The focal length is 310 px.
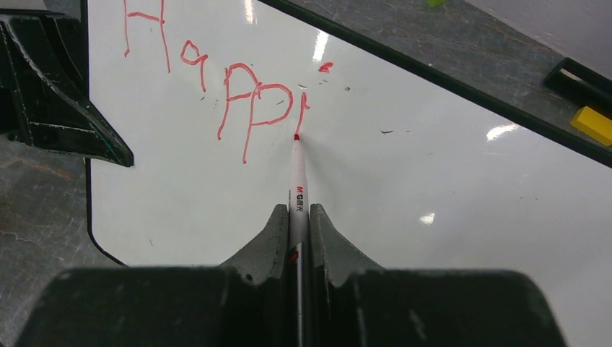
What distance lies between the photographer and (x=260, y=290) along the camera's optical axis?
0.052m

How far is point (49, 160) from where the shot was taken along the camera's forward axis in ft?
1.278

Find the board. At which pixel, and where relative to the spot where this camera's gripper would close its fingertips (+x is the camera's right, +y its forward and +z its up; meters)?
(433,188), offset (0.072, 0.023, 0.010)

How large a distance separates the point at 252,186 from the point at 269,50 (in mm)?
90

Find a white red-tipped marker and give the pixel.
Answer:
(298, 191)

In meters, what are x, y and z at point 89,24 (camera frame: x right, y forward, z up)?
(-0.150, 0.214, 0.104)

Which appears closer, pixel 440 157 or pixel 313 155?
pixel 440 157

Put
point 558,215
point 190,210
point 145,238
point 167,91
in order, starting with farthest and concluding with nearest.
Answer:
point 145,238
point 190,210
point 167,91
point 558,215

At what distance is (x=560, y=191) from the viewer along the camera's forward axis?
5.93 inches

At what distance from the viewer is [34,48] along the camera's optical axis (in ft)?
0.727

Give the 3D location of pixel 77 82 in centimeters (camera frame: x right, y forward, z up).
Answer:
(-17.7, 24.1, 7.2)

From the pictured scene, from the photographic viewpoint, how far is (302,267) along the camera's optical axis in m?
0.103

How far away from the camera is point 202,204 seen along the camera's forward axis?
244 mm

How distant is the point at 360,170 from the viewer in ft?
0.602

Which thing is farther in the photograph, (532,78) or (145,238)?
(532,78)

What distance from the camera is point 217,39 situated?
0.604ft

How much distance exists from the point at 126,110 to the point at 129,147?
0.031 metres

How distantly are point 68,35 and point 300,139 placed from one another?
0.207 meters

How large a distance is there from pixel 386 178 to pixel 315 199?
1.93 inches
